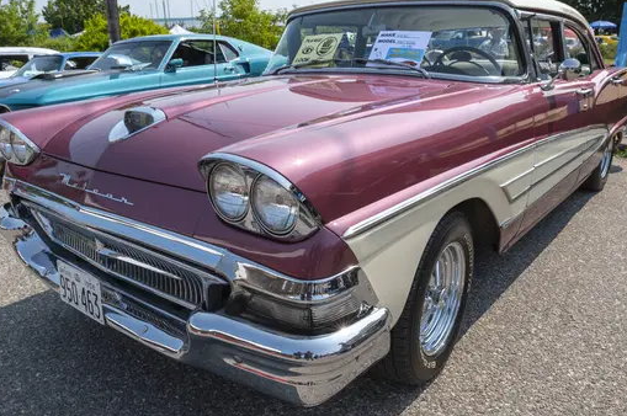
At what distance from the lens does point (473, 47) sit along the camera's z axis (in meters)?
2.78

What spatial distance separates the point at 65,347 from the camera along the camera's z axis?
2.47 m

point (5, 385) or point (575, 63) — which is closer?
point (5, 385)

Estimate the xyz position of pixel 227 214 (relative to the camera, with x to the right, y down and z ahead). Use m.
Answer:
(-0.25, 0.02, 1.58)

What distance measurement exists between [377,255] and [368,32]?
1.76m

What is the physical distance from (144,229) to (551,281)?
2423 millimetres

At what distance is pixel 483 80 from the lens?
268 cm

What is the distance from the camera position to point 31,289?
306 cm

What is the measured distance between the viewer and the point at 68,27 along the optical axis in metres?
39.7

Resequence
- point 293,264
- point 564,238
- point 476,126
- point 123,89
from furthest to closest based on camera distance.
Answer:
1. point 123,89
2. point 564,238
3. point 476,126
4. point 293,264

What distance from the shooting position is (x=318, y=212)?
4.92 ft

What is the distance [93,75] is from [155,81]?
27.1 inches

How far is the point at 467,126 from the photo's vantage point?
2133 millimetres

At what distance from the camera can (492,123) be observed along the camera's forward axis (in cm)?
228

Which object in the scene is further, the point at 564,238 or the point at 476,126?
the point at 564,238

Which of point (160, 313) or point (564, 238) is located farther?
point (564, 238)

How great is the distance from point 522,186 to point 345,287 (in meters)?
1.48

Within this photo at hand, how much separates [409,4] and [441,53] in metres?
0.35

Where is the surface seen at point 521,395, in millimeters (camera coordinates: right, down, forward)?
(821, 740, 2118)

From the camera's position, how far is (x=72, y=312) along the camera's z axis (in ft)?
9.11

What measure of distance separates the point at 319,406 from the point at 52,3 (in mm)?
46492

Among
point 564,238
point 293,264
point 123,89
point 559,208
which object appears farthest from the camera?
point 123,89

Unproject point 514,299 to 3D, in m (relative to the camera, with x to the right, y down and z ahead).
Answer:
(1.09, 0.50, 2.92)
